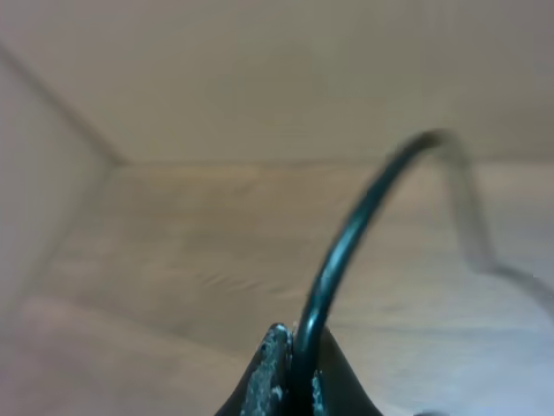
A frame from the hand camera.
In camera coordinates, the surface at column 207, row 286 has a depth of 683 mm.
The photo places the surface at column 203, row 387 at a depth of 572 mm.
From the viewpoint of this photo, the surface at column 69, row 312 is 820 mm away.
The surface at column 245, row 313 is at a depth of 611 mm.
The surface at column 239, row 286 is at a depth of 648 mm.
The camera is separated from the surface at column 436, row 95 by 500 mm.
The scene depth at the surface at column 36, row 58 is 786 mm.
